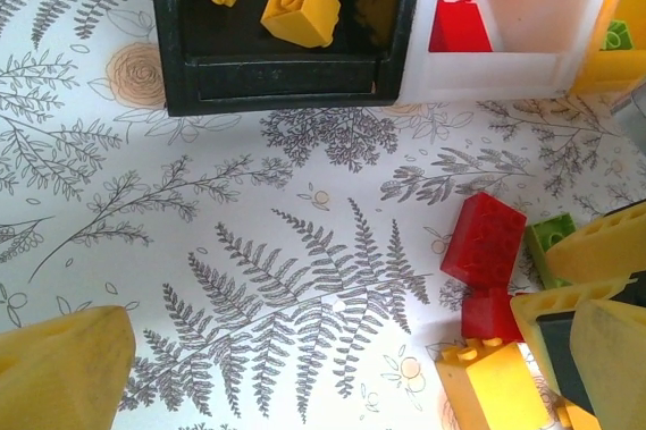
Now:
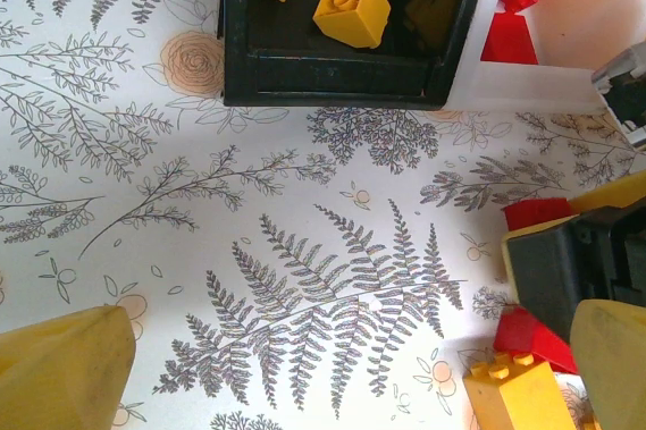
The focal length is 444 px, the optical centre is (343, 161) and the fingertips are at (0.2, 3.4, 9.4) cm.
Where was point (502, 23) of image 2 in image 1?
[454, 12]
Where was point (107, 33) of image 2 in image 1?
[49, 51]
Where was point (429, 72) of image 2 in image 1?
[377, 67]
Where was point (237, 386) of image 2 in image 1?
[199, 398]
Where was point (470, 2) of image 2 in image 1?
out of view
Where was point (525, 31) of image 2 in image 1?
[478, 19]
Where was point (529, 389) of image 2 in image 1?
[497, 370]
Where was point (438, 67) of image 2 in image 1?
[385, 62]
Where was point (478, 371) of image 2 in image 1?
[448, 354]
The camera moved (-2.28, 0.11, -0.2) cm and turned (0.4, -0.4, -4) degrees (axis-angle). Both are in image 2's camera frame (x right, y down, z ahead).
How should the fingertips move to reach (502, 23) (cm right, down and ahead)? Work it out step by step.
In image 1: (454, 12)
Lens distortion: small
Without the rotation = (454, 12) rotated by (-0.4, 0.4, 4) degrees = (467, 23)
Shift in x = 467 - 502 = -35 px
Pixels from centre = 467 - 343 = 124 px
Depth = (focal length * move right - pixels from centre * move ahead) / shift = (444 * (-2.28) - 124 * (-0.2)) / (-35) = (-1012.32 - (-24.8)) / (-35) = -987.52 / (-35) = 28.2 cm
Right of the camera ~ 10.2 cm
Down from the camera ~ -8.8 cm
Offset = (right, down, depth) - fingertips = (10.2, -8.8, 28.2) - (0.2, 3.4, 9.4) = (10.0, -12.2, 18.8) cm
Between the fingers? no
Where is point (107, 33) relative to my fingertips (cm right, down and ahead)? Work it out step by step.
In image 1: (49, 51)
Lens distortion: small
Without the rotation = (49, 51) rotated by (-0.4, 0.4, 4) degrees = (62, 35)
Shift in x = 62 - 107 = -45 px
Pixels from centre = 62 - 343 = -281 px
Depth = (focal length * move right - pixels from centre * move ahead) / shift = (444 * (-2.28) - (-281) * (-0.2)) / (-45) = (-1012.32 - 56.2) / (-45) = -1068.52 / (-45) = 23.7 cm
Right of the camera ~ -12.7 cm
Down from the camera ~ -7.0 cm
Offset = (right, down, depth) - fingertips = (-12.7, -7.0, 23.7) - (0.2, 3.4, 9.4) = (-12.9, -10.4, 14.3) cm
Between the fingers? no
